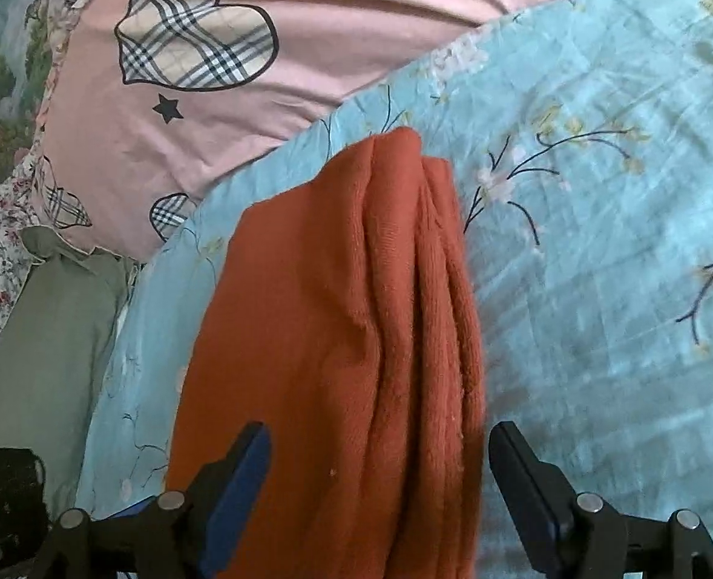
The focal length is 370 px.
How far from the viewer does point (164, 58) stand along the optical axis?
1.006ft

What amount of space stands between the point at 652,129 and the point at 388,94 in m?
0.23

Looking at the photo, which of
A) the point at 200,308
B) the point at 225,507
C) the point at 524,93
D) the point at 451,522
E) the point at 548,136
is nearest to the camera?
the point at 225,507

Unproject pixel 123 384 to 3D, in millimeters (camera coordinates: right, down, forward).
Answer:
(-358, 134, 476)

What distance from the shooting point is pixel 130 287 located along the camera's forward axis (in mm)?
646

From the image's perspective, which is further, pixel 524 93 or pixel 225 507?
pixel 524 93

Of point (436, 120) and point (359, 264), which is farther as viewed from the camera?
point (436, 120)

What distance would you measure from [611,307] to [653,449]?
0.06 metres

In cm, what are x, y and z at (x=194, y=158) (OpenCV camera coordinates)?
(-20.9, -17.4, 43.2)

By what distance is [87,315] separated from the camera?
0.59m

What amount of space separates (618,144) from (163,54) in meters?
0.41

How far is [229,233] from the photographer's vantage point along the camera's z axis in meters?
0.41

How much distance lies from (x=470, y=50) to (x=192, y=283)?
1.254ft

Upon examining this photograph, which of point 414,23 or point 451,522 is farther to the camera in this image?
point 414,23

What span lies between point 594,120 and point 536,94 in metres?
0.05

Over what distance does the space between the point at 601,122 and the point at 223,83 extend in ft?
1.14

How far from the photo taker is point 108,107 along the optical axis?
36.2 cm

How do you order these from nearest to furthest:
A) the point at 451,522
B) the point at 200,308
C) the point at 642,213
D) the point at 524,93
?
the point at 451,522, the point at 642,213, the point at 524,93, the point at 200,308

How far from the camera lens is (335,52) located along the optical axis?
0.30m

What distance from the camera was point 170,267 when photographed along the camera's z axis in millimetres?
503

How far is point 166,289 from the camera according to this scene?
0.48m

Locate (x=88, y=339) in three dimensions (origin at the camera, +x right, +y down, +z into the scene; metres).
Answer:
(-0.517, 0.078, 0.576)

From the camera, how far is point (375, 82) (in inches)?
12.53
